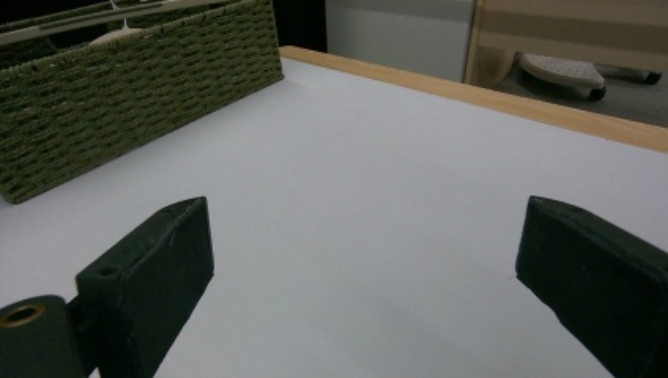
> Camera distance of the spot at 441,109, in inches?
Roughly 17 in.
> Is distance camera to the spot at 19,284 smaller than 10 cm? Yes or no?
No
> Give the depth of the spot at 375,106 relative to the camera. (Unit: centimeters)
It's roughly 44 cm from the lens.
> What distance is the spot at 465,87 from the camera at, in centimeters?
Looks like 51 cm.
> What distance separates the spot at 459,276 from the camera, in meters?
0.24 m.
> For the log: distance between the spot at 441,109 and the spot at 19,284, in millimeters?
Close to 449 mm.
